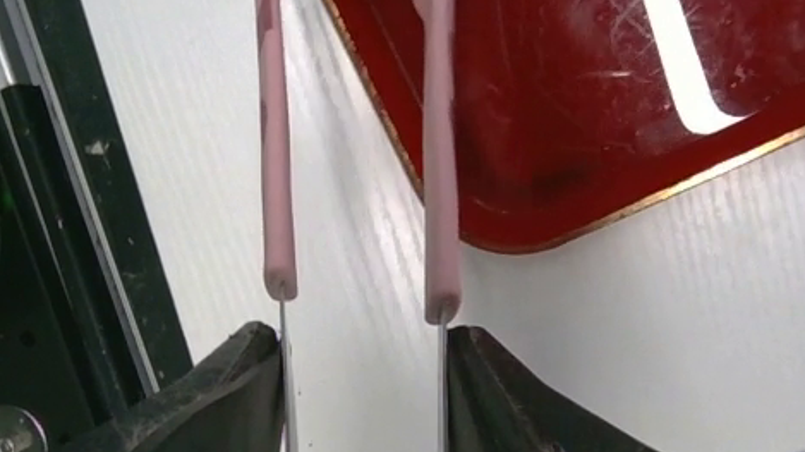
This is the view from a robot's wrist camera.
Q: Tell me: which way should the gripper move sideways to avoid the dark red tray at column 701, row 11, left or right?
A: left
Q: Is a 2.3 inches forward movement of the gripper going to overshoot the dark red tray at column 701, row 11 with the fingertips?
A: no
